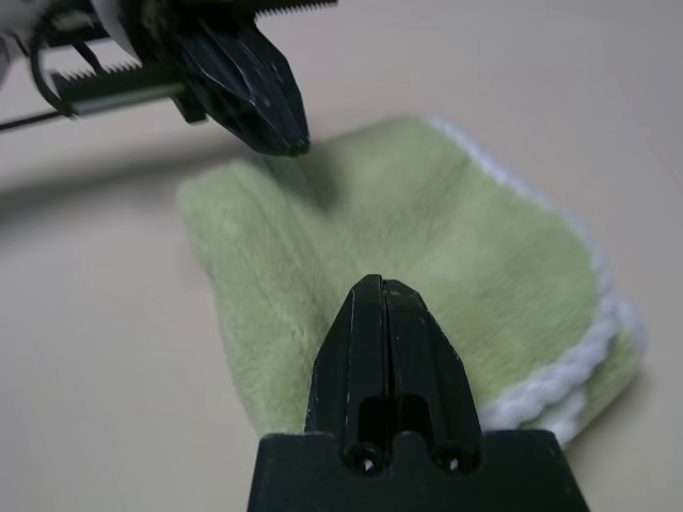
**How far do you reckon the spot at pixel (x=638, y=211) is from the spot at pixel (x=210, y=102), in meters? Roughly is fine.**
about 0.22m

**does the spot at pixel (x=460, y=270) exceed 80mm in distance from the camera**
yes

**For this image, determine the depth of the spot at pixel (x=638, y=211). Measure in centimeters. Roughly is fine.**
about 22cm

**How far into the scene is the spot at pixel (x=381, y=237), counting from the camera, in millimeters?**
about 183mm

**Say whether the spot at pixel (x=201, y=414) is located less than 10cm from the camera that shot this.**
no

